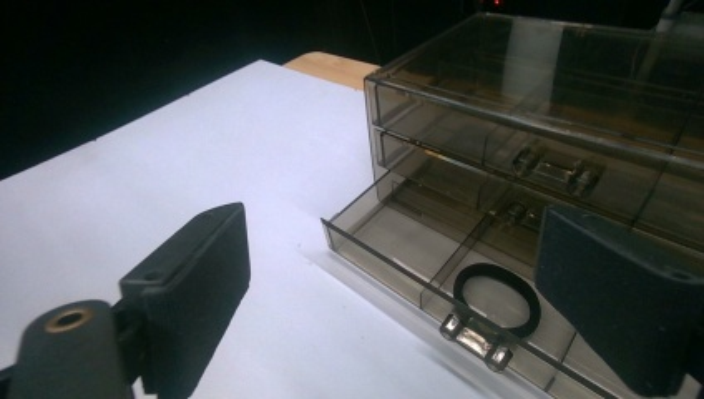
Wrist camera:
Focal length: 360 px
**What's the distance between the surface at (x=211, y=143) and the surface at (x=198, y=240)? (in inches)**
approximately 12.8 in

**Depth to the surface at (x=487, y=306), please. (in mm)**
approximately 202 mm

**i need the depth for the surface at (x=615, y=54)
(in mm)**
approximately 213 mm

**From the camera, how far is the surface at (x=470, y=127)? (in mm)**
approximately 183 mm

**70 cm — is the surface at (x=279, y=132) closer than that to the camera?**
yep

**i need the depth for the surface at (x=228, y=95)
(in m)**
approximately 0.455 m

